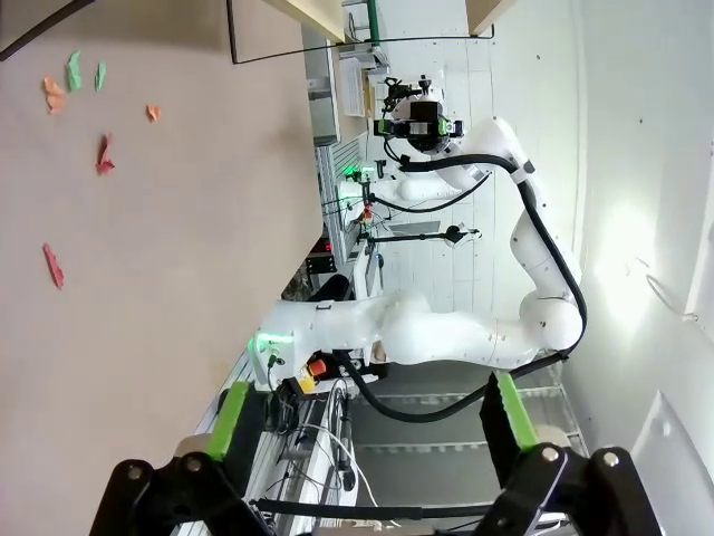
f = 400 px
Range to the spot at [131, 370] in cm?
29cm
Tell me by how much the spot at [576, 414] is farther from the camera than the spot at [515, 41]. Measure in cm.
68cm
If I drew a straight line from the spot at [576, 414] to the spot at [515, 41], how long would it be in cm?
298cm
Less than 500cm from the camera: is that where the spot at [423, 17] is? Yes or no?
Yes
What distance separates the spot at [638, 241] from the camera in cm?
201cm
